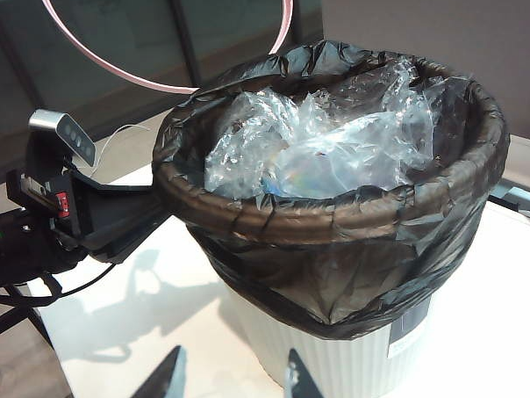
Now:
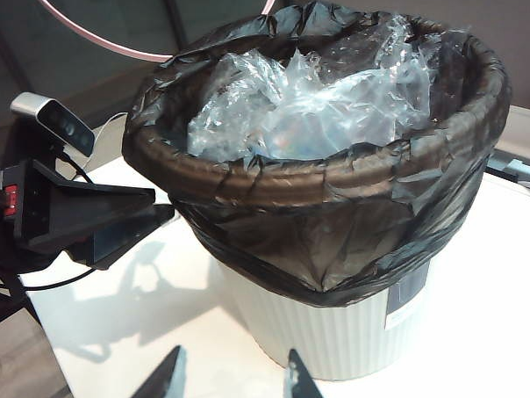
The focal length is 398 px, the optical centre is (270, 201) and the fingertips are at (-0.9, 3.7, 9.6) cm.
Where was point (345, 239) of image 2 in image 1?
[352, 275]
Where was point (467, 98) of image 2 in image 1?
[468, 144]
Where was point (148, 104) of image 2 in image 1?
[168, 141]
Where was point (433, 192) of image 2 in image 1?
[435, 235]
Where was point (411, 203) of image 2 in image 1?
[414, 245]
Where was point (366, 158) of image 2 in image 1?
[372, 202]
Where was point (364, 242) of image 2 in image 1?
[370, 278]
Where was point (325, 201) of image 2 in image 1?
[333, 241]
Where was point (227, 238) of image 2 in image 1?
[241, 267]
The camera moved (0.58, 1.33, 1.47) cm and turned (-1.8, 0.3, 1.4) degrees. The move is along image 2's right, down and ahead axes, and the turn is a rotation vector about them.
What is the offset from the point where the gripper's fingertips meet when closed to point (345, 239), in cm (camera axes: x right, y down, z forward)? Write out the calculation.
Match in image 1: (352, 275)
Lens distortion: small
With the camera's turn undone = (352, 275) rotated by (1.8, -0.3, -1.4) degrees = (351, 260)
Shift in y = 260 − 239 = 21 px
Pixels from centre = 260 − 201 = 59 px
Depth = (focal length × move down − pixels from centre × move ahead) / shift = (398 × 1.33 − 59 × 1.47) / 21 = (529.34 − 86.73) / 21 = 442.61 / 21 = 21.1 cm
Right of the camera = (x − centre x) × depth / focal length = (345 − 270) × 21.1 / 398 = 4.0 cm
Down from the camera = (y − centre y) × depth / focal length = (239 − 201) × 21.1 / 398 = 2.0 cm
From the fingertips = (right, down, depth) − fingertips = (4.0, 2.0, 21.1) − (-0.9, 3.7, 9.6) = (4.9, -1.7, 11.5) cm
Between the fingers? no
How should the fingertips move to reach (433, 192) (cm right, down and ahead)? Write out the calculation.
Match in image 1: (435, 235)
Lens distortion: small
With the camera's turn undone = (435, 235) rotated by (1.8, -0.3, -1.4) degrees = (433, 218)
Shift in y = 218 − 192 = 26 px
Pixels from centre = 218 − 201 = 17 px
Depth = (focal length × move down − pixels from centre × move ahead) / shift = (398 × 1.33 − 17 × 1.47) / 26 = (529.34 − 24.99) / 26 = 504.35 / 26 = 19.4 cm
Right of the camera = (x − centre x) × depth / focal length = (433 − 270) × 19.4 / 398 = 7.9 cm
Down from the camera = (y − centre y) × depth / focal length = (192 − 201) × 19.4 / 398 = -0.4 cm
From the fingertips = (right, down, depth) − fingertips = (7.9, -0.4, 19.4) − (-0.9, 3.7, 9.6) = (8.8, -4.1, 9.8) cm
Between the fingers? no
